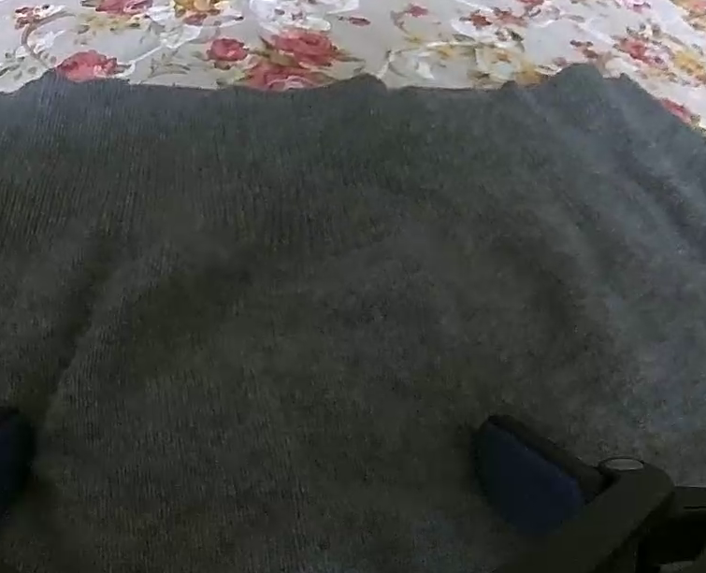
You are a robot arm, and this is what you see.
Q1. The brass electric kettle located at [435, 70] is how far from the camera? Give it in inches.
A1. No brass electric kettle in view.

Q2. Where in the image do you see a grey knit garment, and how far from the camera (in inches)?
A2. [265, 293], 6 inches

